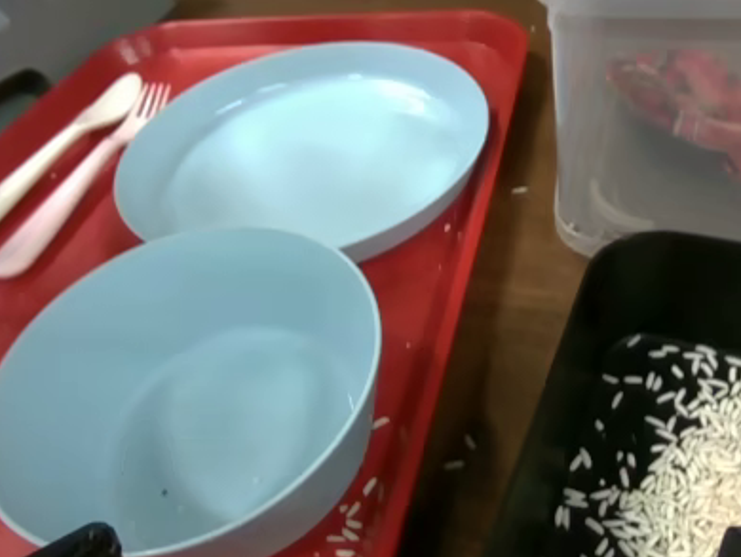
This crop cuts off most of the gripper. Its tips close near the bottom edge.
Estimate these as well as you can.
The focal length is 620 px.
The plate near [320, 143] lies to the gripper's left.
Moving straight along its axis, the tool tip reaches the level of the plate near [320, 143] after 26.9 cm.
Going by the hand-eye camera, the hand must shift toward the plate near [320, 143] up.
